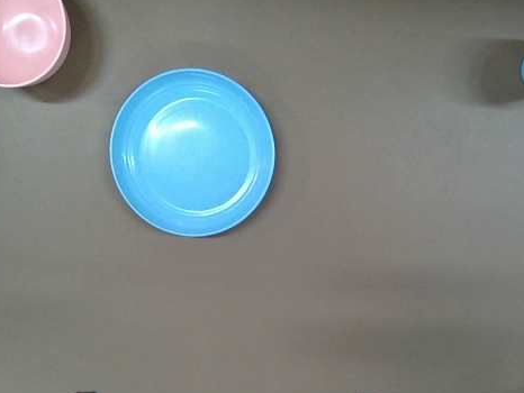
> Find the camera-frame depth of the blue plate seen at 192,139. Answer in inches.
Depth: 21.1 inches.
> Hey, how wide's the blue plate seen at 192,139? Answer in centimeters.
19.9 centimeters or so.
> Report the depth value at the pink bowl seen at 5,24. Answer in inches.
Approximately 19.8 inches.
